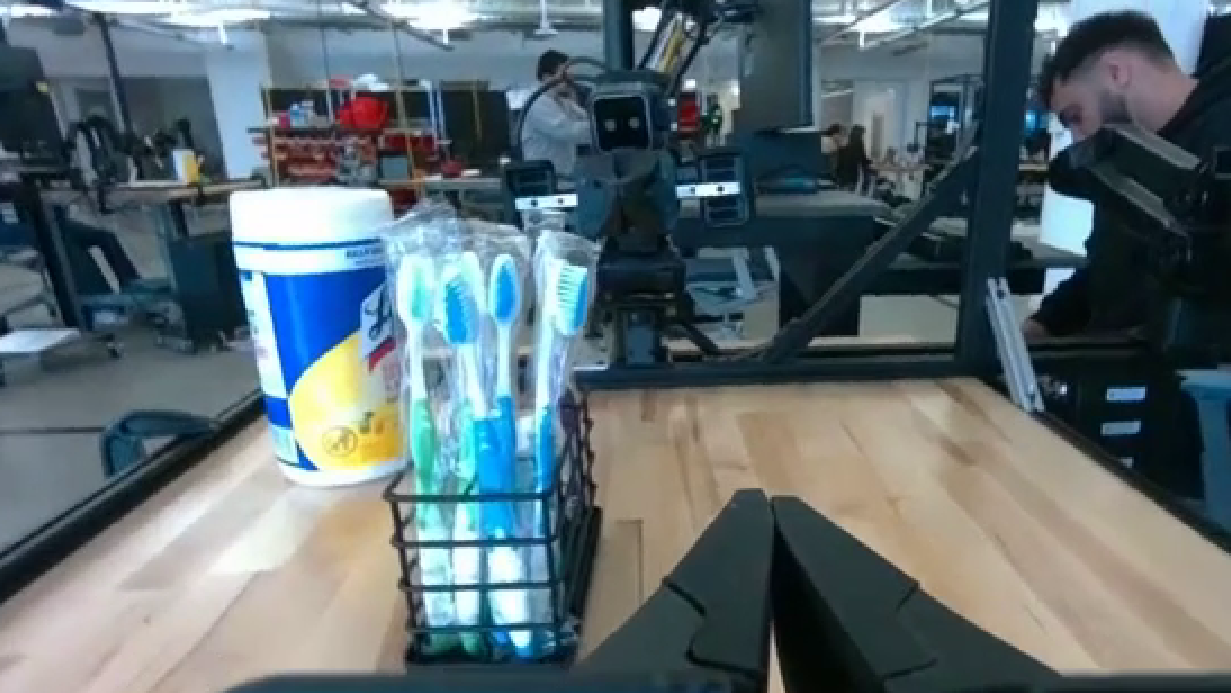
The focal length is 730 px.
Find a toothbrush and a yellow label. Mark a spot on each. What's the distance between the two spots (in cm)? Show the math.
Toothbrush: pixel (466, 286), depth ≈ 31.7 cm
Yellow label: pixel (343, 399), depth ≈ 53.3 cm
Offset across the image ≈ 16.8 cm
Depth offset = 53.3 - 31.7 = 21.6 cm
Total distance = sqrt(offset across the image^2 + depth offset^2) = sqrt(16.8^2 + 21.6^2) = 27.4 cm
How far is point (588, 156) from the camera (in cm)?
54.7
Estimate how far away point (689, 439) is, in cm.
62.9
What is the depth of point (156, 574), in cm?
44.3
